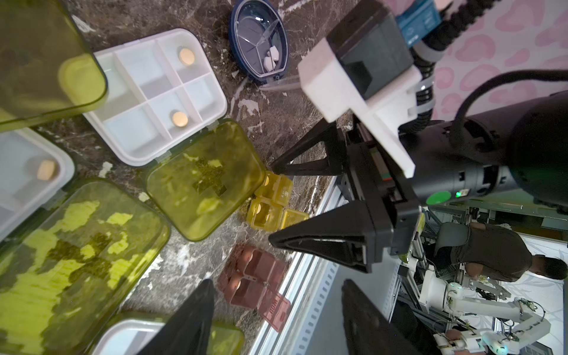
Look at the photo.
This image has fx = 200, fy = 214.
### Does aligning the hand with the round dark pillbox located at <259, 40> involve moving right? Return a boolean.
False

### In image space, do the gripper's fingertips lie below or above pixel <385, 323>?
Above

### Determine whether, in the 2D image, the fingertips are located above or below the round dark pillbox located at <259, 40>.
Below

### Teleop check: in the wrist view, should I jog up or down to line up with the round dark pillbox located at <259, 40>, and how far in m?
up: 0.114

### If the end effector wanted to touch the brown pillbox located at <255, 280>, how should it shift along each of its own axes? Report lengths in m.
left: 0.023 / down: 0.103 / forward: 0.083

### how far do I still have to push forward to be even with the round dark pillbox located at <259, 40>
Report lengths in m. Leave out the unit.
0.191

